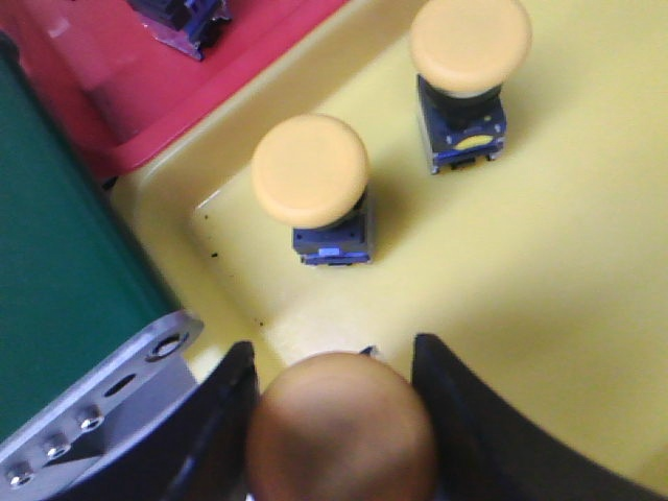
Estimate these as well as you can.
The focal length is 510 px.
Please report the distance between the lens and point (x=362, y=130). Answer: 0.247 m
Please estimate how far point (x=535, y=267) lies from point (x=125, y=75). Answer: 0.229 m
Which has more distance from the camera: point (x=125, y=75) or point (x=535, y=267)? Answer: Point (x=125, y=75)
